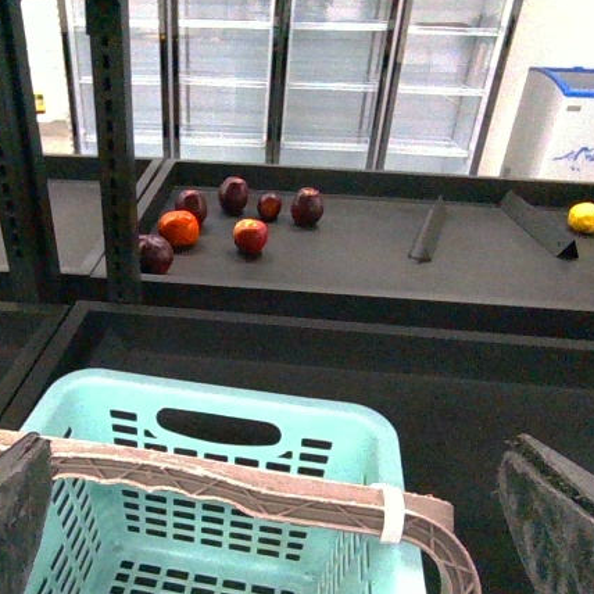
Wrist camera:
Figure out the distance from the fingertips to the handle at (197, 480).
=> Roughly 0.167 m
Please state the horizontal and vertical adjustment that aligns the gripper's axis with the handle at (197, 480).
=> Left by 0.021 m and down by 0.120 m
